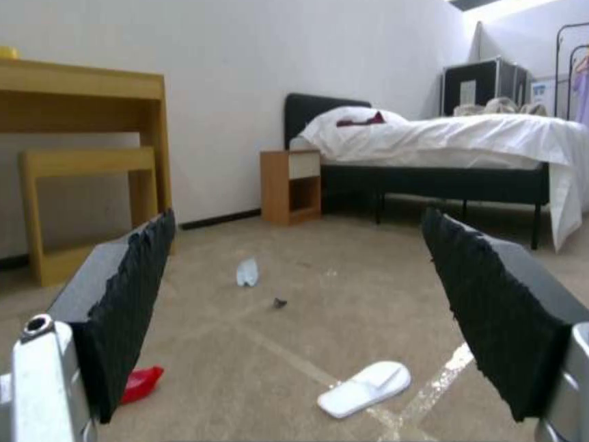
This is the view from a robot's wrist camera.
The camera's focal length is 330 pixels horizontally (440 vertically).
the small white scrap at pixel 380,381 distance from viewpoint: 83.2 centimetres
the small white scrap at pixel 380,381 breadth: 8.4 centimetres
